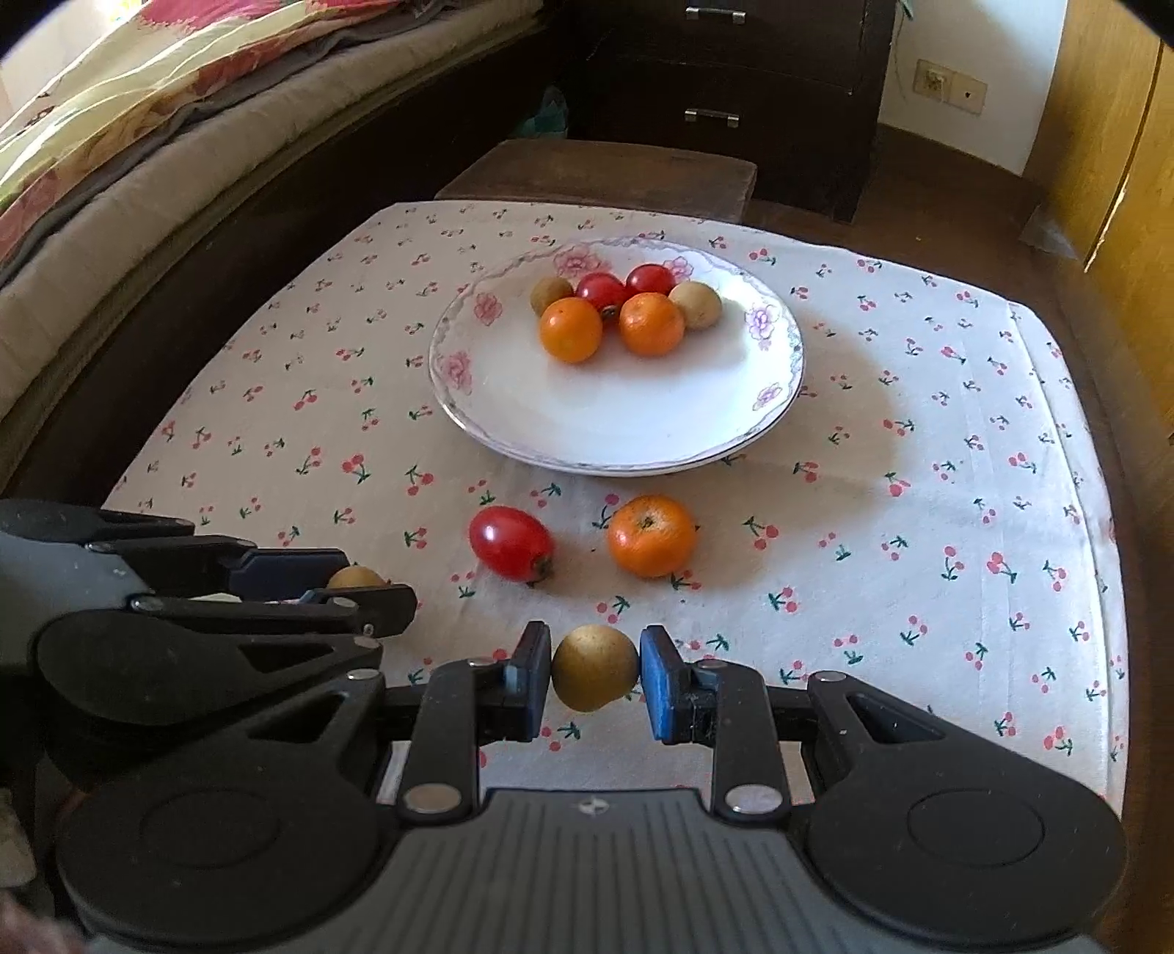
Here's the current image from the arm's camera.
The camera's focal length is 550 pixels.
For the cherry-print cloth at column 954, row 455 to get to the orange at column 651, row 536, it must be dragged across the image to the left.
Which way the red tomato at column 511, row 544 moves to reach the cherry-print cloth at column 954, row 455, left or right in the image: right.
